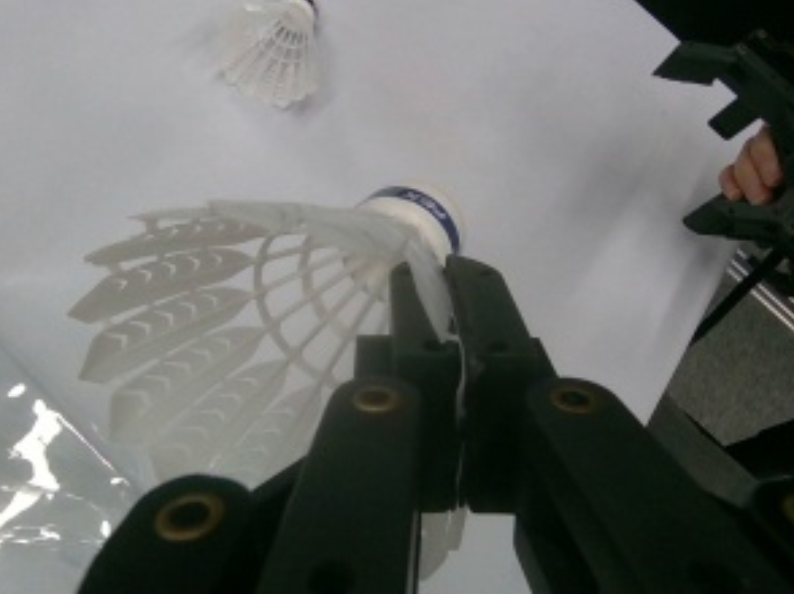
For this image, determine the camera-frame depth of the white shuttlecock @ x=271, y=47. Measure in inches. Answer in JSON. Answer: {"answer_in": 14.8}
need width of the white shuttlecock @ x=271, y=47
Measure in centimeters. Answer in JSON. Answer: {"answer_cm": 5.8}
